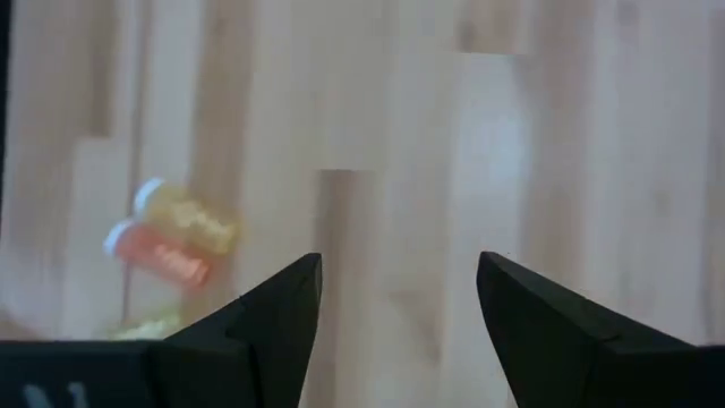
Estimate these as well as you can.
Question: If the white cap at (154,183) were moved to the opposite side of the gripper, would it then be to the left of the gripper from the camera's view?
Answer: No

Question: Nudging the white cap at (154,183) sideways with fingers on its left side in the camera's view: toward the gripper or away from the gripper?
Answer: Toward the gripper

